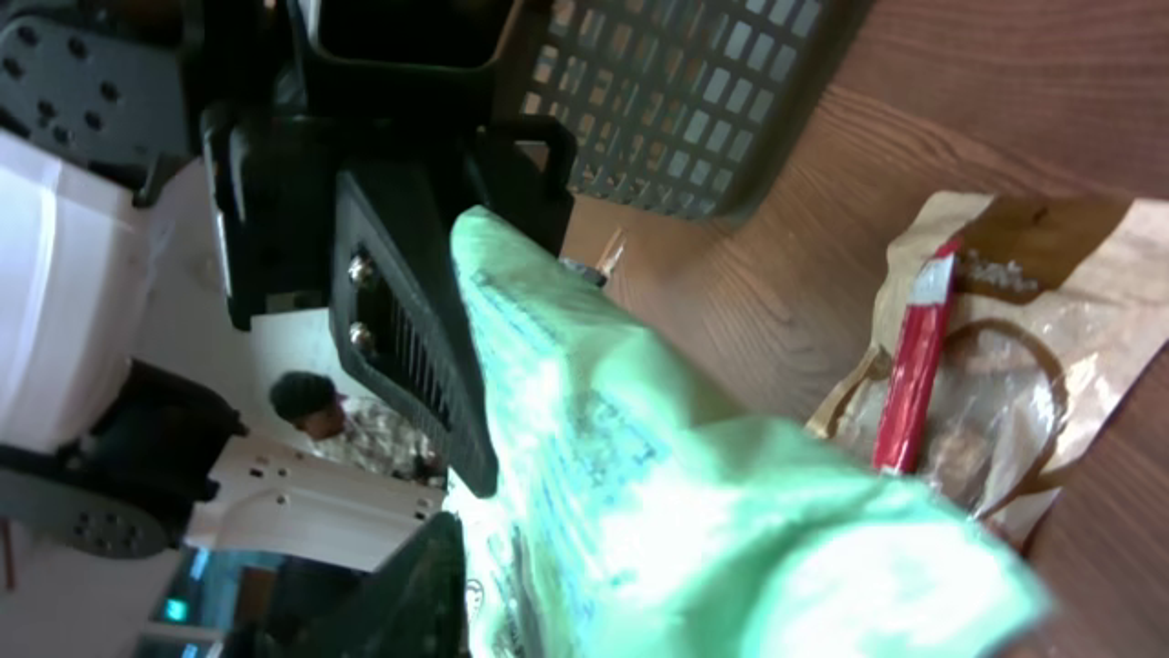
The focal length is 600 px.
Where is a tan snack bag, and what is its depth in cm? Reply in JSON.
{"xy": [1056, 331], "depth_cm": 24.8}
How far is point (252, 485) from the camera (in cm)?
35.6
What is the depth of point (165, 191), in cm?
23.7
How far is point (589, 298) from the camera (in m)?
0.09
